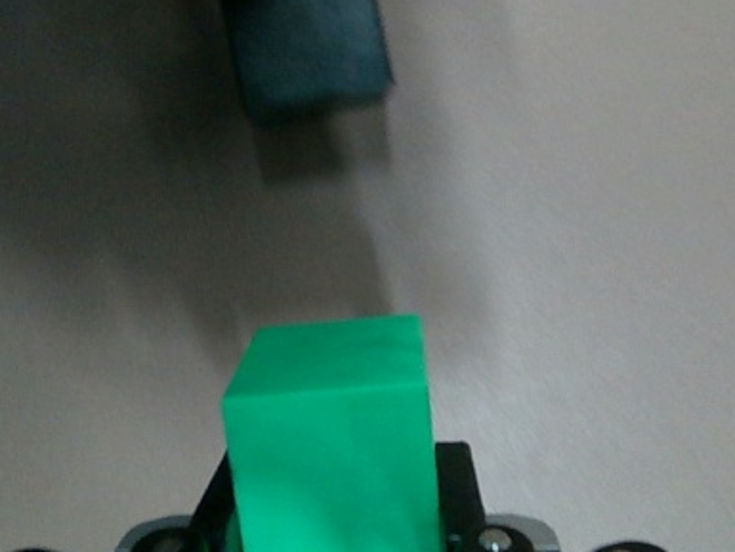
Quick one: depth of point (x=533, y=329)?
I'd say 20.8 centimeters.
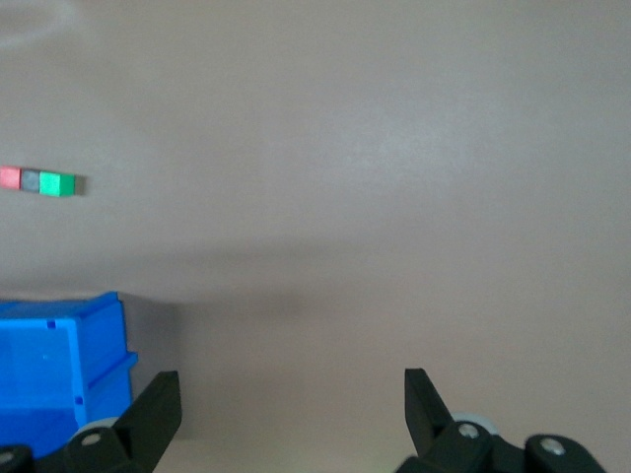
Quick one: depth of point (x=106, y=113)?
I'd say 64.8 centimeters.
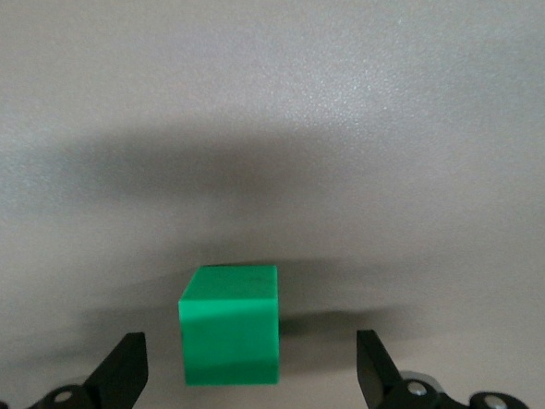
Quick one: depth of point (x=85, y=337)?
I'd say 16.6 centimeters.
